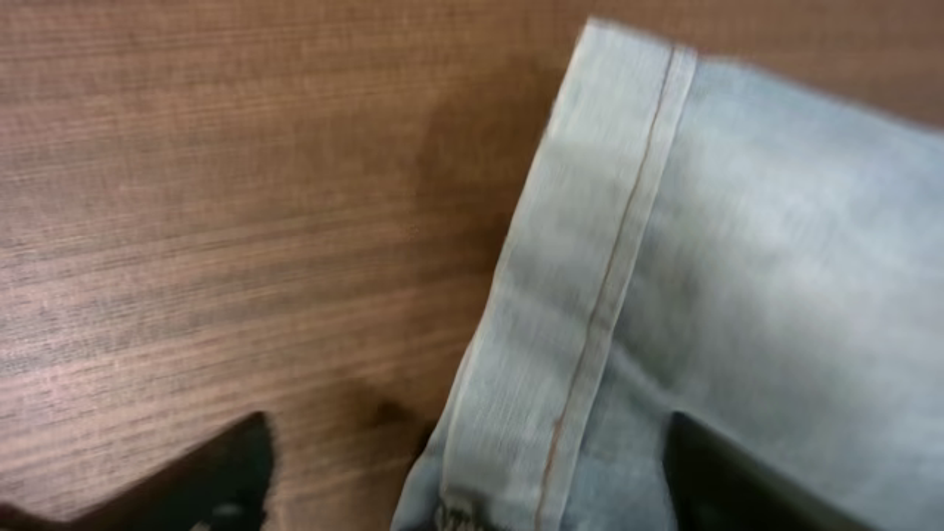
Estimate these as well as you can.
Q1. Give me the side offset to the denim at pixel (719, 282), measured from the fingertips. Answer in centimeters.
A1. 7.4 cm right

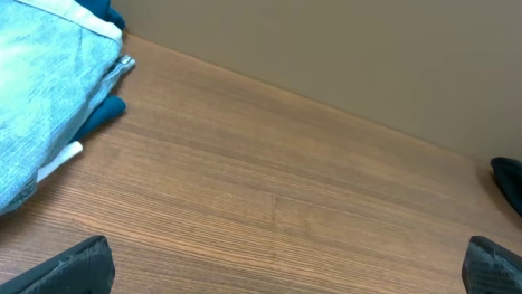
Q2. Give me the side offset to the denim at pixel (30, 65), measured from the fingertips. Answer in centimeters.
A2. 25.5 cm left

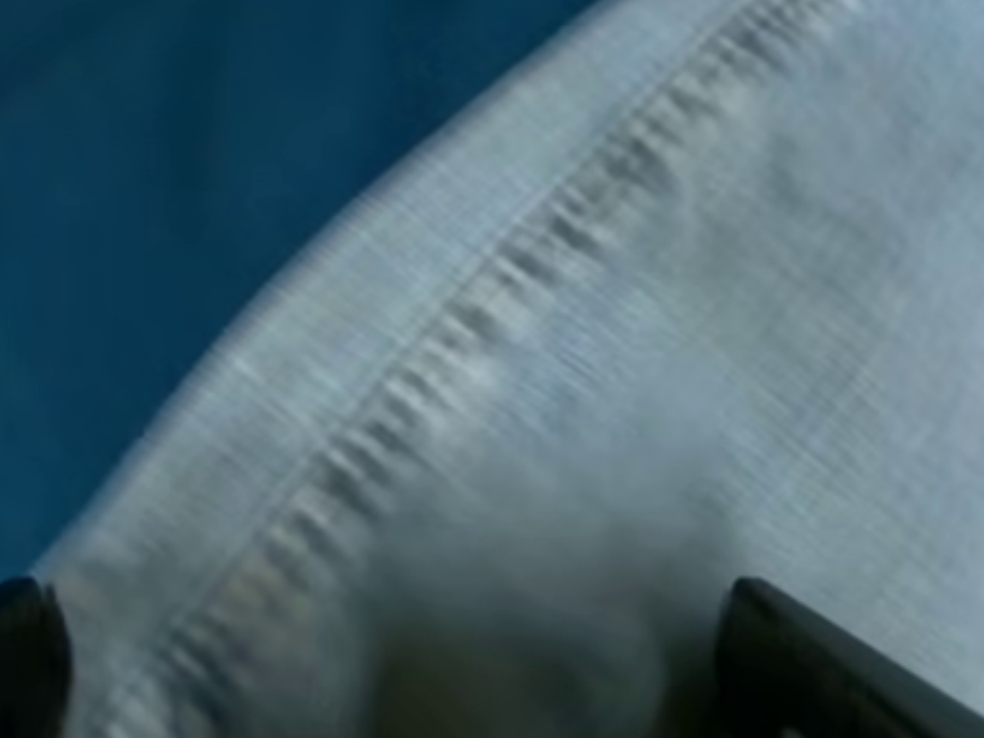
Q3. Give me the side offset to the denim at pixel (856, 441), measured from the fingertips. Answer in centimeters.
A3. 6.1 cm right

